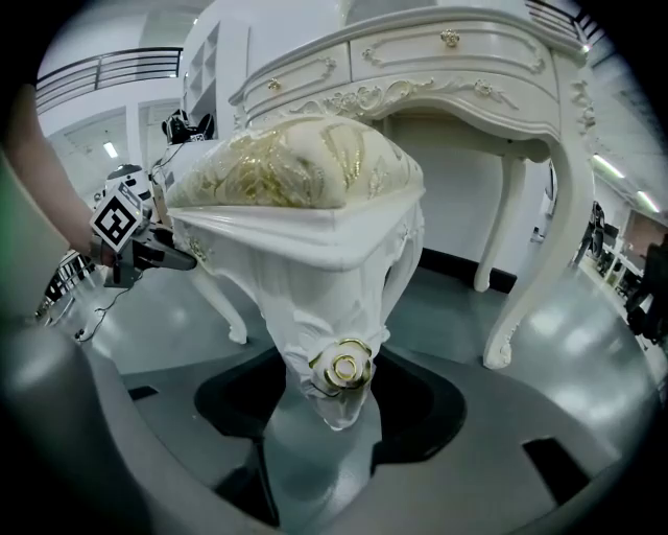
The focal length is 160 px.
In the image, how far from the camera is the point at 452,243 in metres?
0.365

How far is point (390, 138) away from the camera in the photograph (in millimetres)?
331

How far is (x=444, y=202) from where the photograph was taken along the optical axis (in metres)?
0.334

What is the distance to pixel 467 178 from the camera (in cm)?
27.4

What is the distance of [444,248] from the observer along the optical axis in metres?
0.383

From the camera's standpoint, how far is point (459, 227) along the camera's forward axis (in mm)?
336

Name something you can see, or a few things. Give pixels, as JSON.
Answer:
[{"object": "white dressing table", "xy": [450, 63]}]

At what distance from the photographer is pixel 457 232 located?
0.345 meters

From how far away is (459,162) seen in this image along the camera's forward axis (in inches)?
10.50
